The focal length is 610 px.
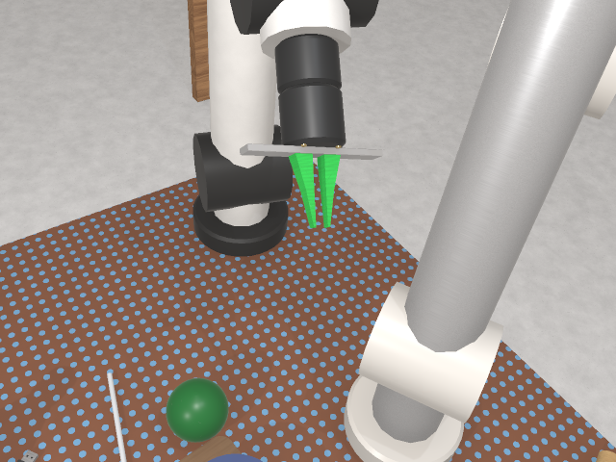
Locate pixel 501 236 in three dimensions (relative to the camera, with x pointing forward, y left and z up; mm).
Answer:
(478, -152, -4)

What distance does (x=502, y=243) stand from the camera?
481 mm

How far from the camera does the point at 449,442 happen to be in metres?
0.656

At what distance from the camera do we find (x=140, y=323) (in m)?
0.771

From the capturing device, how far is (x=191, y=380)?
654mm

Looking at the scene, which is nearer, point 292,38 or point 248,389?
point 292,38

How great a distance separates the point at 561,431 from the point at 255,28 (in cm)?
56.7

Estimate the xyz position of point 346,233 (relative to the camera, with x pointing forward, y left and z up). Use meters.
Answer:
(0.919, -0.059, -0.004)

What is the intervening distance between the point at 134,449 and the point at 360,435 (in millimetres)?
243

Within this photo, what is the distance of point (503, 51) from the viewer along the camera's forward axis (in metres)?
0.427

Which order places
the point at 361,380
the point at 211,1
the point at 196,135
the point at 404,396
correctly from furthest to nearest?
the point at 196,135
the point at 361,380
the point at 211,1
the point at 404,396

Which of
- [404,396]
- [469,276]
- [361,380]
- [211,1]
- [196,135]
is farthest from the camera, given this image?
[196,135]

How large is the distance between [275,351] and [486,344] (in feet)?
0.969

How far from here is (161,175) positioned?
2.395 meters

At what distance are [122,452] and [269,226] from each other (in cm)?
35.5

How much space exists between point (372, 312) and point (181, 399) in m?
0.293

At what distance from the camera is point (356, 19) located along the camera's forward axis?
55.1 cm

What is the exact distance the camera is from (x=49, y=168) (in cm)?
236.5

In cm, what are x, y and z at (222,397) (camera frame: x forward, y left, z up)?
(65.0, 9.1, -17.7)

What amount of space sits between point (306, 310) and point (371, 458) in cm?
22.1

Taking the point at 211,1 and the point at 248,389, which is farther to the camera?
the point at 248,389

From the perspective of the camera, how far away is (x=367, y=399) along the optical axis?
0.684m

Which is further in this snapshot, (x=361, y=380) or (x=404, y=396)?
(x=361, y=380)
